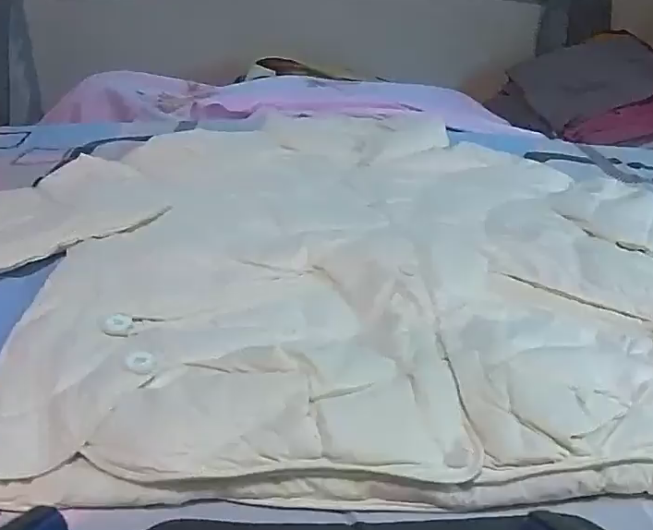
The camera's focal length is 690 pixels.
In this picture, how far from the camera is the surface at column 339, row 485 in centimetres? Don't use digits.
thirty-two centimetres
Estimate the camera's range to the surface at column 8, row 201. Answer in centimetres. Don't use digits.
sixty-one centimetres
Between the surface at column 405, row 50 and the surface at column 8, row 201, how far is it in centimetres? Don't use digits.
one hundred seventy-three centimetres
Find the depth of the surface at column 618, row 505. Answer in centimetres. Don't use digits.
thirty-two centimetres
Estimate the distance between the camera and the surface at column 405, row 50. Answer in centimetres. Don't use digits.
two hundred thirteen centimetres
